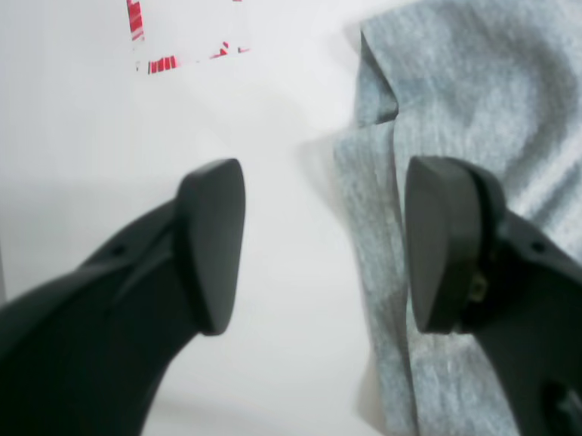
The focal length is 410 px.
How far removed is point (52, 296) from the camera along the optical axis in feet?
0.224

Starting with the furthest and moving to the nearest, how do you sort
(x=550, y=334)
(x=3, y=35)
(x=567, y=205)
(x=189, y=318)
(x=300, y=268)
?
(x=3, y=35) > (x=300, y=268) > (x=567, y=205) > (x=189, y=318) > (x=550, y=334)

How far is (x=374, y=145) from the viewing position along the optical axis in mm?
210

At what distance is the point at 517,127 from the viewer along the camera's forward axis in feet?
0.585

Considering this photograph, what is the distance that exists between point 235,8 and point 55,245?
8.53 inches

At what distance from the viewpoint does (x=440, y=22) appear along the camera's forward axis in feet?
0.634

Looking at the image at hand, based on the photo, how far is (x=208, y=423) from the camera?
0.280m

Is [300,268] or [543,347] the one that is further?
[300,268]

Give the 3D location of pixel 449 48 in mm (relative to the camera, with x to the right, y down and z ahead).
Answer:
(77, -83, 191)

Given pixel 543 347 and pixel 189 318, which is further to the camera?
pixel 189 318

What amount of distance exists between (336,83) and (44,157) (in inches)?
9.10

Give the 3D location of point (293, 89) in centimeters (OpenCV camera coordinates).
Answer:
(0.2, -7.4, 23.7)

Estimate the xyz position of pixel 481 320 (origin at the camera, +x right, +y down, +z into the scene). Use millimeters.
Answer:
(41, 22, 85)

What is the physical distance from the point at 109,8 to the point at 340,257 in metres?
0.233

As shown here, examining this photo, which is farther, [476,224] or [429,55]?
[429,55]

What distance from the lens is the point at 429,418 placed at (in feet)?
0.675

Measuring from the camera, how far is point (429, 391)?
0.205 m

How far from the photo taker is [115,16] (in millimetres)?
289

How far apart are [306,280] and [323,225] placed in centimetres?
3.4

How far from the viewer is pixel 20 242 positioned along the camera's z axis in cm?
33.9

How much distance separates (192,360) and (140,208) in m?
0.108

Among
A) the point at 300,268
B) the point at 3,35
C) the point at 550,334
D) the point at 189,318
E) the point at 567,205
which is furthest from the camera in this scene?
the point at 3,35

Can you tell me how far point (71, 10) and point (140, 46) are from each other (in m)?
0.069
